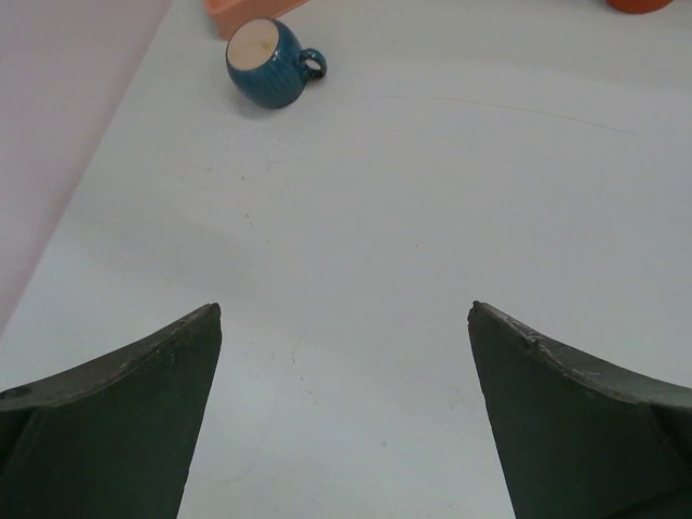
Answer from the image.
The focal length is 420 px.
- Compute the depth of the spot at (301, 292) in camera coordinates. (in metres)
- Approx. 0.43 m.
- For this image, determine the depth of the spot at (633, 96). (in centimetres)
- Approx. 37 cm.
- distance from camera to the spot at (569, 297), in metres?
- Approx. 0.35 m.
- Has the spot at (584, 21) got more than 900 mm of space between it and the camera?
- No.
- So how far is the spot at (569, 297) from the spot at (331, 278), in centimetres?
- Approx. 21 cm.
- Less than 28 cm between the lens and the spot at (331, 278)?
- No.
